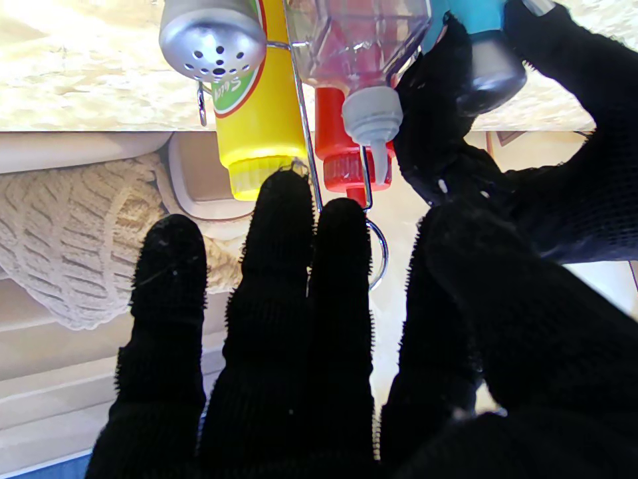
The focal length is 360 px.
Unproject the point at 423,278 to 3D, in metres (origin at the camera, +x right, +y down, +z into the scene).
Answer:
(0.029, 0.011, 0.100)

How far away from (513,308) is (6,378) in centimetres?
40.6

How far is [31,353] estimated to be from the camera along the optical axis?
1.069 feet

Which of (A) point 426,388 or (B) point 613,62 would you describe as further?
(B) point 613,62

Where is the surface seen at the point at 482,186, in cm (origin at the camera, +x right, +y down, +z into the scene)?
(6.6, -2.1, 14.4)

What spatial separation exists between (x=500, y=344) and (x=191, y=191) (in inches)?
16.24

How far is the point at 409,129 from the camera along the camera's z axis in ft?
0.473

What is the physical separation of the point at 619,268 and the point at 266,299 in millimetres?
832

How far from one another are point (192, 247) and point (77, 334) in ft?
1.056

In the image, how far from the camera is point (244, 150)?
17.2cm

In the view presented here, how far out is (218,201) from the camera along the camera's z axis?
1.423 feet

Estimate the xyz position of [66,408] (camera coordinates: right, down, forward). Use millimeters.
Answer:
(-223, 149, 328)

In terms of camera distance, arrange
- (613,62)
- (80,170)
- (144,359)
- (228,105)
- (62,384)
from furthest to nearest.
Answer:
(80,170) > (62,384) > (228,105) > (613,62) > (144,359)

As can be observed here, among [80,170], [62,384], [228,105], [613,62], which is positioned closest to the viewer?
[613,62]

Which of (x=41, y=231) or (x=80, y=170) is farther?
(x=80, y=170)

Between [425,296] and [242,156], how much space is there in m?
0.113

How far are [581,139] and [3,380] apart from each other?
3.105 ft

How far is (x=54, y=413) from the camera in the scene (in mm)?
324

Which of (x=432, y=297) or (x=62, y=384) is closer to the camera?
(x=432, y=297)

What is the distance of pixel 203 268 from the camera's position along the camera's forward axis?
0.099m

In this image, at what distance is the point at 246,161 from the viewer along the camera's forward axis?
0.175 metres

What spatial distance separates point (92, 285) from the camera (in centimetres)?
35.6

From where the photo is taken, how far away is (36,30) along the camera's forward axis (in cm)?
24.0
